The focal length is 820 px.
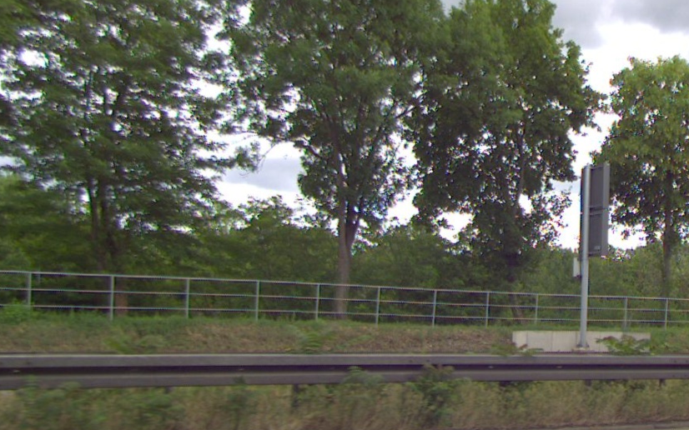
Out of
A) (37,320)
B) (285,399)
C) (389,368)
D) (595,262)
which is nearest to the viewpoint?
(285,399)

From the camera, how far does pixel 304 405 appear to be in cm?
879

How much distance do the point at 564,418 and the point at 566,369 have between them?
28.0 inches

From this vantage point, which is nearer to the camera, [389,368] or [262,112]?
[389,368]

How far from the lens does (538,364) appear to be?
9.97 metres

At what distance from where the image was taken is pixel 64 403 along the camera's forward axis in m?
8.05

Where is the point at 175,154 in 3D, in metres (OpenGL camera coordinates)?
(-6.20, 2.12, -33.57)

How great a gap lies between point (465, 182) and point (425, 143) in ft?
7.52

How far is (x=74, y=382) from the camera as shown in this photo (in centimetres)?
817

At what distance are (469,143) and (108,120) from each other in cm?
1753

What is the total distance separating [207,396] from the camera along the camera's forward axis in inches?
359

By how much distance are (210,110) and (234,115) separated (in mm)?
1172

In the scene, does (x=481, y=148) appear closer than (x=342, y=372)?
No

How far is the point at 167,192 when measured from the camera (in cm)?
2735

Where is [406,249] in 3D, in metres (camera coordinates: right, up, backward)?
(2.59, -1.34, -34.22)

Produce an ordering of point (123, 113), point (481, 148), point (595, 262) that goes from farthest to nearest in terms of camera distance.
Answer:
point (595, 262), point (481, 148), point (123, 113)

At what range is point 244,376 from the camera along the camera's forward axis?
8.72m

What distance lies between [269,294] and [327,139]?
6.39 m

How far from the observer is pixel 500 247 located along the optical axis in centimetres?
3592

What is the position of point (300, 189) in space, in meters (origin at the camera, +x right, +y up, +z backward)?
(-1.59, 0.93, -33.33)

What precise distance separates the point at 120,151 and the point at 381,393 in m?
20.0

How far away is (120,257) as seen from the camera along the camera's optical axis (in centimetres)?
2957

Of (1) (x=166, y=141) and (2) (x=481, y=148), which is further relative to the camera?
(2) (x=481, y=148)
